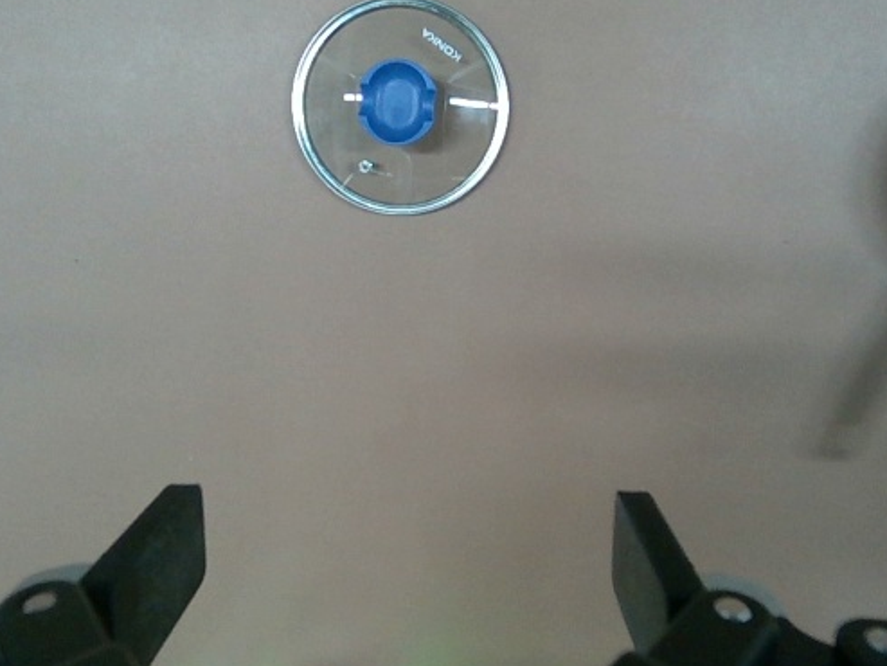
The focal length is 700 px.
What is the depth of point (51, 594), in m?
0.104
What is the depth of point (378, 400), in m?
0.601
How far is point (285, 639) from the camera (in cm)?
63.8
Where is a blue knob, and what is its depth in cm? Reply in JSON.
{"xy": [398, 89], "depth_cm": 50.6}
